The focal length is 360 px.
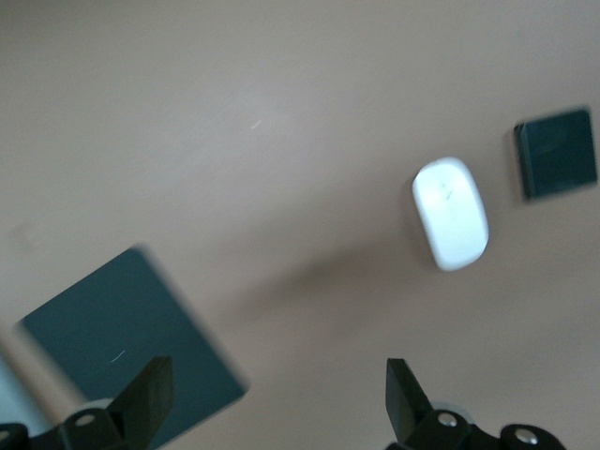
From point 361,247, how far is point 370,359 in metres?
0.131

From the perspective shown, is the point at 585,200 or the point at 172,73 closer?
the point at 172,73

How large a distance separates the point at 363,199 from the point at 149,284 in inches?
9.62

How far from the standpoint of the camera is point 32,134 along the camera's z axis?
35.6cm

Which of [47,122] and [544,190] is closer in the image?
[47,122]

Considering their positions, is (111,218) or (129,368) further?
(129,368)

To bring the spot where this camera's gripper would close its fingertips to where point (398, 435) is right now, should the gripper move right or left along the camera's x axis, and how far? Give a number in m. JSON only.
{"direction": "right", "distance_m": 0.044}

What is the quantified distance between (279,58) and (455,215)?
0.235 metres

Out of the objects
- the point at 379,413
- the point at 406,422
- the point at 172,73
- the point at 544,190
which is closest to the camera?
the point at 406,422

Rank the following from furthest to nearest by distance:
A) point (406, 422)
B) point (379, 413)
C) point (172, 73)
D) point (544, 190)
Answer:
point (379, 413) → point (544, 190) → point (172, 73) → point (406, 422)

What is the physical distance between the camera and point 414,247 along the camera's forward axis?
396 mm

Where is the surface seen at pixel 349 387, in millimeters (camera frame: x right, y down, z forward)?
(53, 183, 418)

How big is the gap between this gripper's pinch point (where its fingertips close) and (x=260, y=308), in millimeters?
237

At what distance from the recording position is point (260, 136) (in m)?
0.367

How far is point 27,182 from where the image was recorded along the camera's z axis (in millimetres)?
363

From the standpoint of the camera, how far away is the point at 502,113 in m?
0.376

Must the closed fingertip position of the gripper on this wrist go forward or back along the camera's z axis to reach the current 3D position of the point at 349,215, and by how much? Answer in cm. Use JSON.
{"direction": "forward", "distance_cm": 22.1}

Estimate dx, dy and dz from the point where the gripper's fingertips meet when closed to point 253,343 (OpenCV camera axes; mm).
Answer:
(-45, 65, 239)

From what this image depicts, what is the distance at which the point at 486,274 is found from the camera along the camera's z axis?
1.327ft

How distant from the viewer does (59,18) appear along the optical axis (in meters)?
0.341

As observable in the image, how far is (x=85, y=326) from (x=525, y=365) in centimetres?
50.1

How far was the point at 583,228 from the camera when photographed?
1.315 feet

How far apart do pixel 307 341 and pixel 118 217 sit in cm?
24.2

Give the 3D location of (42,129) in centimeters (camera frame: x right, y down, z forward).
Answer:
(-25.7, -9.8, 35.6)

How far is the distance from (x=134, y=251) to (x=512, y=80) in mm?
430

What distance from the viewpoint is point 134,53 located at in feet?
1.143

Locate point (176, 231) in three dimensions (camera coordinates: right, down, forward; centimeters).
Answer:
(-13.2, 0.2, 37.9)
